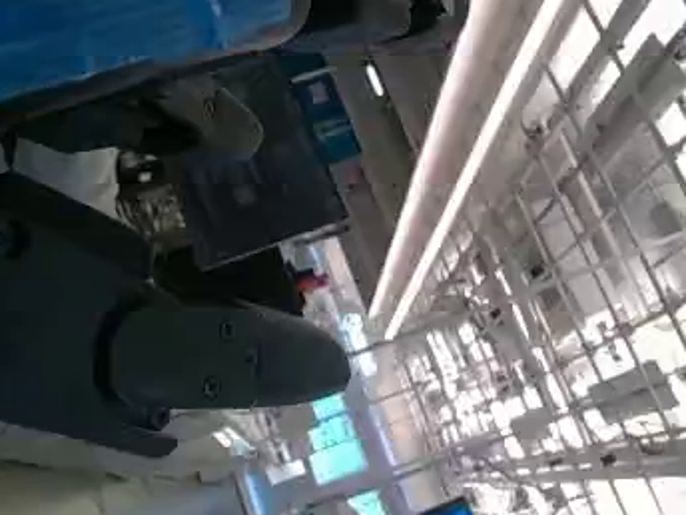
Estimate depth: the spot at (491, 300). 5.59 m
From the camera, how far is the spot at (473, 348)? 5.59 m
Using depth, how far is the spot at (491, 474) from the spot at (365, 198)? 2.11 m
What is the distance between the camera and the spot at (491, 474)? 5.50 m
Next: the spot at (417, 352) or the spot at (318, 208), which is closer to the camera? The spot at (318, 208)
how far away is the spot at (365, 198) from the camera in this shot 5.53 m
